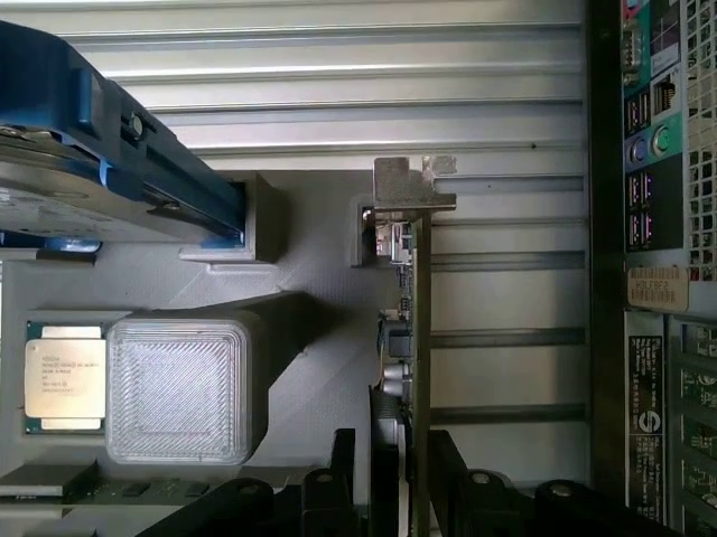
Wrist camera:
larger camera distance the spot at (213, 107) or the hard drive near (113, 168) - the spot at (213, 107)
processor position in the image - (65, 385)
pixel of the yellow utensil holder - not in the image
